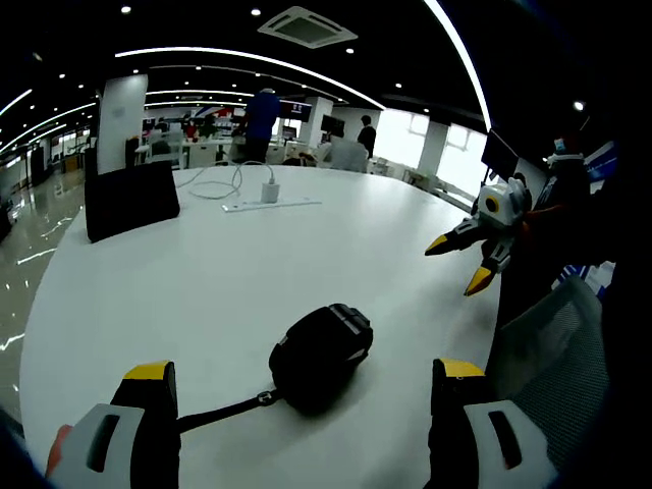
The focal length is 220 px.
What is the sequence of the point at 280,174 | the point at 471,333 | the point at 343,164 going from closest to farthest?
1. the point at 471,333
2. the point at 280,174
3. the point at 343,164

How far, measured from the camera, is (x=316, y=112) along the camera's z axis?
562.8 centimetres

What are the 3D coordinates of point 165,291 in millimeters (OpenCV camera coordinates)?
(-195, 46, 235)

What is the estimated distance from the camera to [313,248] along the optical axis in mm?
404

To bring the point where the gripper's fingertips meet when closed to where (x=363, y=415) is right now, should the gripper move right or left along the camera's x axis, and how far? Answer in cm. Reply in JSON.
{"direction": "right", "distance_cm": 4.3}

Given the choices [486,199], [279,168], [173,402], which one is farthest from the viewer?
[279,168]

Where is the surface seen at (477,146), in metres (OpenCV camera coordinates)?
(4.090, -2.771, 3.714)

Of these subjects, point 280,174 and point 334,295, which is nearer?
point 334,295

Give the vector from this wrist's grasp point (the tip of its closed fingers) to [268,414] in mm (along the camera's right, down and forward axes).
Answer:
(-42, 77, 33)

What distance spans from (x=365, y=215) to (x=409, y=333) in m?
0.449

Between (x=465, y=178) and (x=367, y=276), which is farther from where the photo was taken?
(x=465, y=178)

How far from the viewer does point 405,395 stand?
180 millimetres

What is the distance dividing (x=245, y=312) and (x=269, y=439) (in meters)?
0.150

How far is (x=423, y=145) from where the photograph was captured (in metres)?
4.786

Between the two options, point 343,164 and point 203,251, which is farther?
point 343,164

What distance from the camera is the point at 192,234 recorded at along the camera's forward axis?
36.4cm

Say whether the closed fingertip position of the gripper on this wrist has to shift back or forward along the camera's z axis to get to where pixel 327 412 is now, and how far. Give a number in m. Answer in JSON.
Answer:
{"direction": "forward", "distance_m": 0.044}

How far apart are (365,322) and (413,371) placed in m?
0.121

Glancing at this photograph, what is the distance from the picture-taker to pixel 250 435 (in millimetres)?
127

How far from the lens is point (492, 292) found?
39.7cm

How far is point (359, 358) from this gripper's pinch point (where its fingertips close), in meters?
0.073

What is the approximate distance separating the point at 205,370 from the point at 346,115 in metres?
7.834

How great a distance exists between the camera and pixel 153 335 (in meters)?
0.178

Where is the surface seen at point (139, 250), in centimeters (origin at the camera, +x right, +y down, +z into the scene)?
(-30.4, -1.2, 28.8)

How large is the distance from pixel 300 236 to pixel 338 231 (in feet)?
0.347

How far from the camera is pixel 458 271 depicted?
454mm

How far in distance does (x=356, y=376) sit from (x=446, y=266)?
0.401 m
